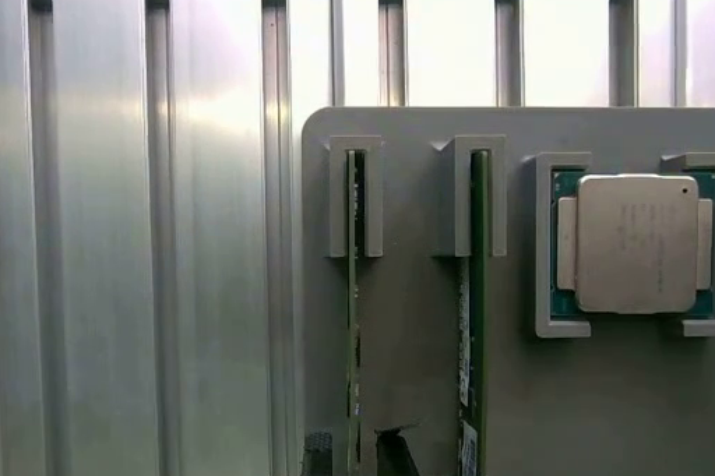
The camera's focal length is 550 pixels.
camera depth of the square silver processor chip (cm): 16.8
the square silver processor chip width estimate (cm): 3.7
